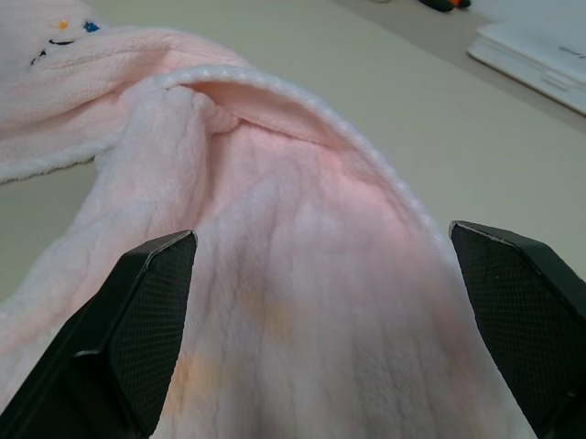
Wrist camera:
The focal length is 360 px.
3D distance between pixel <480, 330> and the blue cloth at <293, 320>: no blue cloth visible
